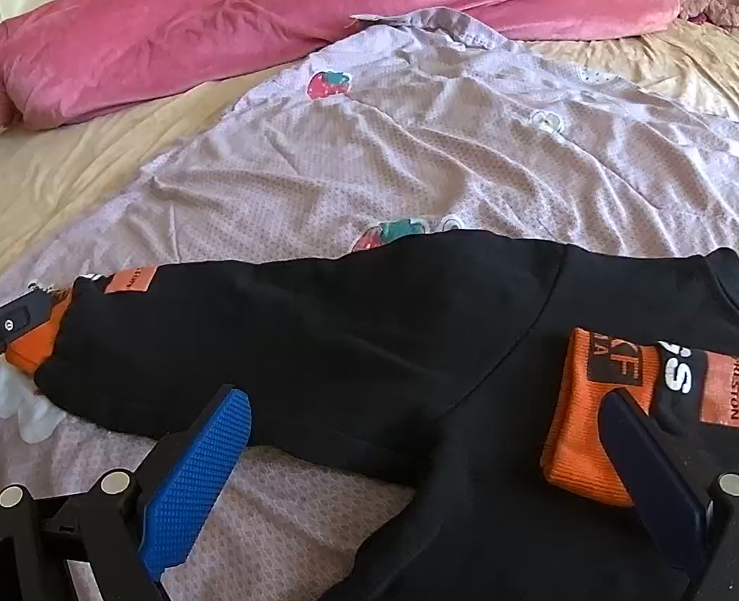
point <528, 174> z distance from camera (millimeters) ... 304
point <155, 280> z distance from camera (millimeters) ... 281
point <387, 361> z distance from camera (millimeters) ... 211
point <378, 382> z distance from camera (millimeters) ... 201
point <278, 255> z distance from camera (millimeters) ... 292
